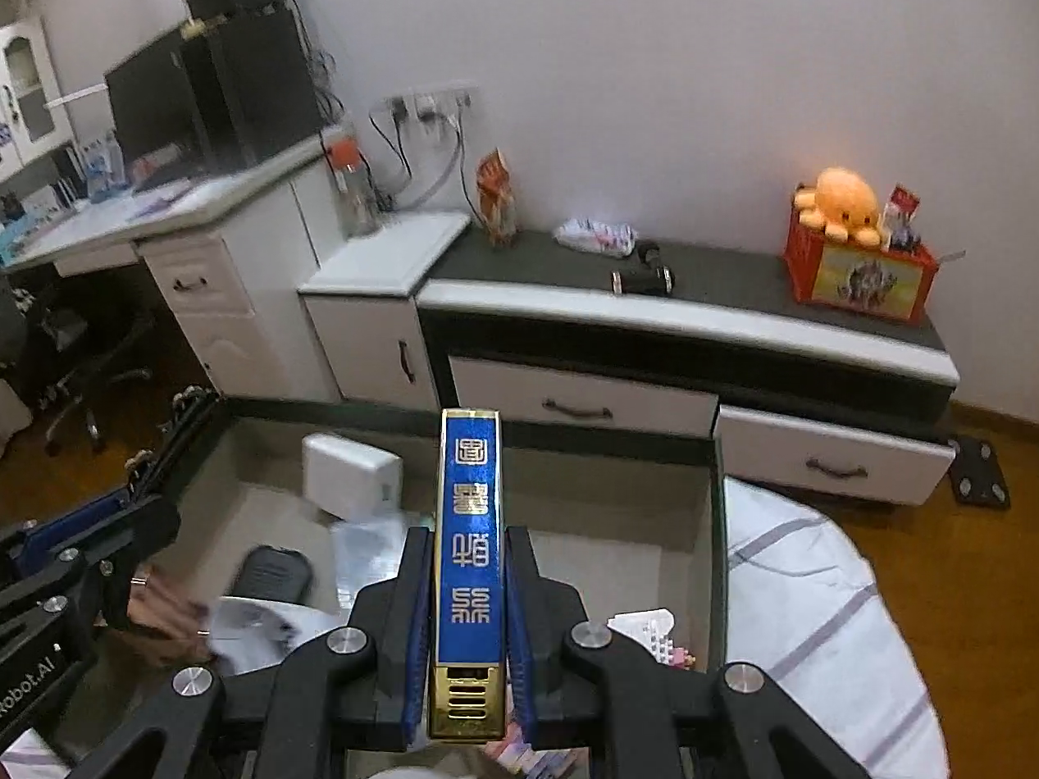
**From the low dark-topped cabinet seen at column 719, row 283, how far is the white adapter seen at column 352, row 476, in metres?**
Close to 0.956 metres.

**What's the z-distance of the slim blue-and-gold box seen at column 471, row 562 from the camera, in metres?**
Roughly 0.103 metres from the viewpoint.

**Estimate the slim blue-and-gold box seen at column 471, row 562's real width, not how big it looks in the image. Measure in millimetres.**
Somewhere near 14 millimetres.

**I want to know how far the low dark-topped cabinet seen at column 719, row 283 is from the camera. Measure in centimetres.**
It's roughly 93.5 centimetres from the lens.

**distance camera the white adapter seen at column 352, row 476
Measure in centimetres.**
Maybe 25.3 centimetres.

